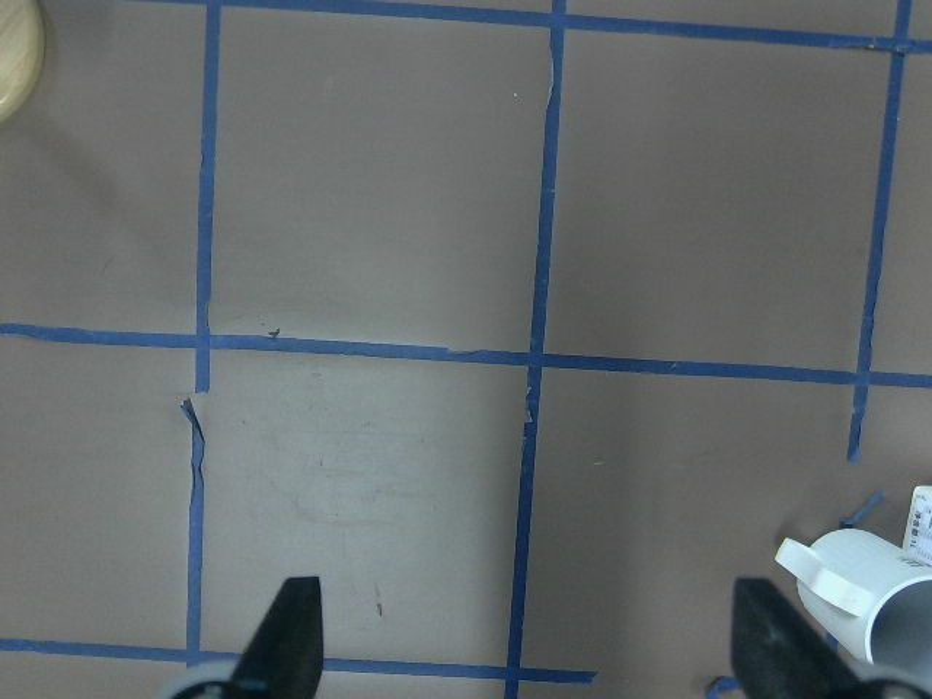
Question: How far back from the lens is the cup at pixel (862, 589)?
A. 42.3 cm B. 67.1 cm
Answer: A. 42.3 cm

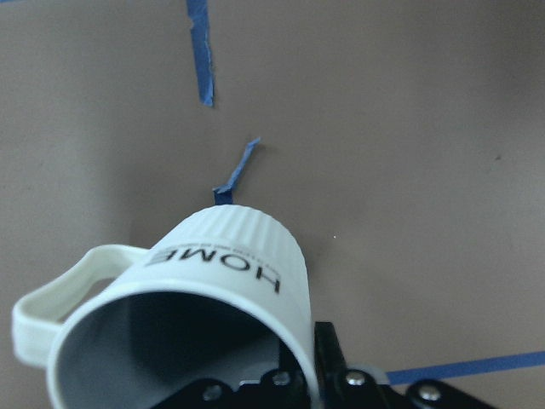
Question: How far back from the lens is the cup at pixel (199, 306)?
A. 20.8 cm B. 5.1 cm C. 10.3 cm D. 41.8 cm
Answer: A. 20.8 cm

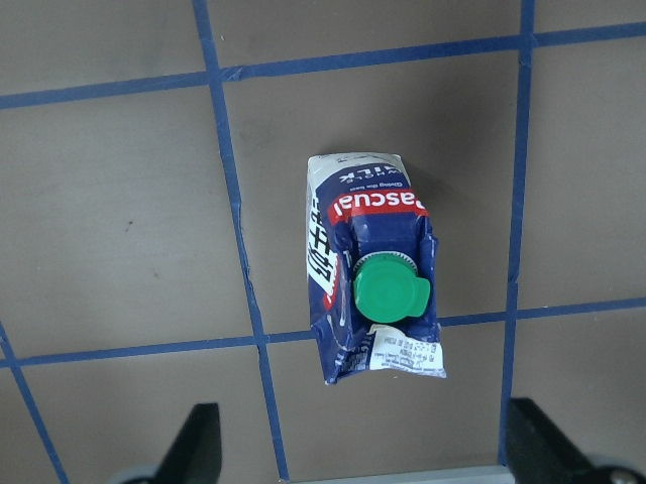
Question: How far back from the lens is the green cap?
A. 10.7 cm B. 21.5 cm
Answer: B. 21.5 cm

